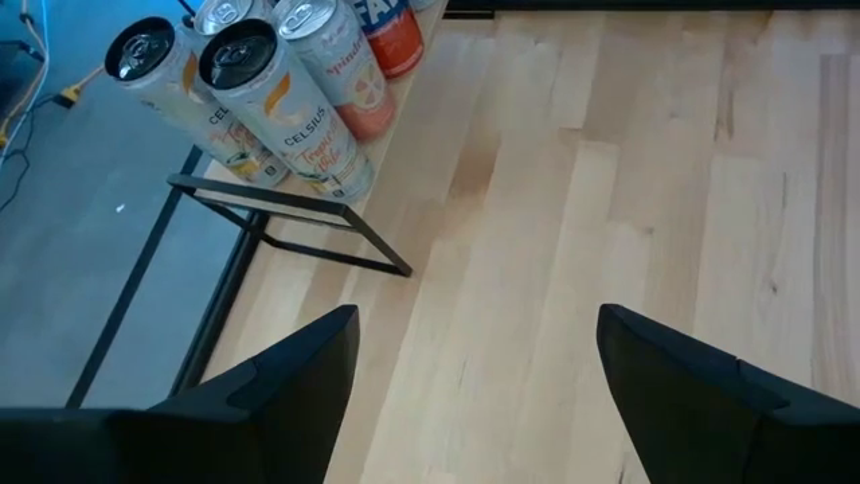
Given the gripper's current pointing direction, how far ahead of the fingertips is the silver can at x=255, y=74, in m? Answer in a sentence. Depth-wise, along the approach, the silver can at x=255, y=74 lies in front of the fingers by 0.178 metres.
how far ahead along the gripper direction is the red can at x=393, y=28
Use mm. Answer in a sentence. The remaining forward travel before the fingers are even with the red can at x=393, y=28 is 323 millimetres.
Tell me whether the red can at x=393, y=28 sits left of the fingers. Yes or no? Yes.
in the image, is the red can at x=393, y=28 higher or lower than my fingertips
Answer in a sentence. The red can at x=393, y=28 is higher in the image.
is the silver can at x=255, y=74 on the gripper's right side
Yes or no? No.
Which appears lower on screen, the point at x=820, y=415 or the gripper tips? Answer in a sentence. The point at x=820, y=415 is lower in the photo.
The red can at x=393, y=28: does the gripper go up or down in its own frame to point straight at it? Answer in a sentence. In the gripper's own frame, pointing straight at the red can at x=393, y=28 requires the gripper to move up.
